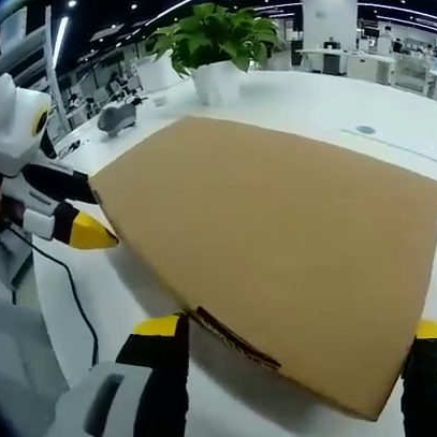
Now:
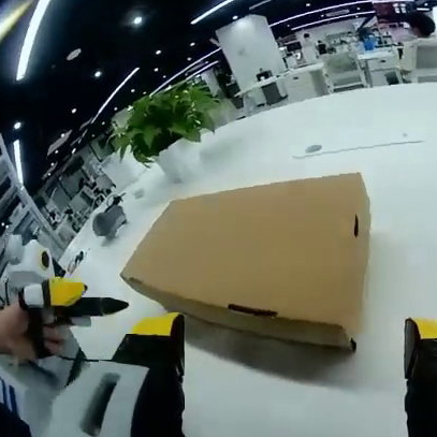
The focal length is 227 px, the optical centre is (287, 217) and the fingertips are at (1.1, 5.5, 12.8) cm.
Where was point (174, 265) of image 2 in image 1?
[147, 196]
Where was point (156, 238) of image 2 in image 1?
[145, 150]
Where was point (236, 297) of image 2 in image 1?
[216, 300]
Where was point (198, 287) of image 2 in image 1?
[163, 248]
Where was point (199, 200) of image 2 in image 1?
[220, 124]
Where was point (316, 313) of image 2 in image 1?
[330, 386]
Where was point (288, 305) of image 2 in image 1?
[293, 354]
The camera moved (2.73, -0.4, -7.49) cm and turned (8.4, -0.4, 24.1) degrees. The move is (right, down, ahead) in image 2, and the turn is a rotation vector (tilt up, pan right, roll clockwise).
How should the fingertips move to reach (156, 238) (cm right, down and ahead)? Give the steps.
Match in image 1: (145, 150)
Lens distortion: too large to triangulate
Depth by eye ≈ 26.9 cm
Right of the camera ≈ -17.9 cm
Down from the camera ≈ 2.9 cm
From the fingertips = (right, down, depth) - fingertips = (-17.9, 2.9, 26.9) - (1.1, 5.5, 12.8) = (-19.0, -2.6, 14.1) cm
Between the fingers? no
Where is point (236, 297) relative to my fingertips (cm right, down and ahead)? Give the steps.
Match in image 1: (216, 300)
Lens distortion: large, but it has little effect on this depth
Corrected for the turn = (216, 300) rotated by (-8.4, 0.4, -24.1) degrees = (263, 363)
Disparity in y = 363 - 297 = 66 px
Pixels from centre = 363 - 217 = 146 px
Depth = (focal length · move down - pixels from centre · move ahead) / disparity = (227 · (-0.4) - 146 · (-7.49)) / 66 = (-90.8 - (-1093.54)) / 66 = 1002.74 / 66 = 15.2 cm
Right of the camera ≈ -3.6 cm
Down from the camera ≈ 5.7 cm
From the fingertips = (right, down, depth) - fingertips = (-3.6, 5.7, 15.2) - (1.1, 5.5, 12.8) = (-4.7, 0.2, 2.4) cm
Between the fingers? no
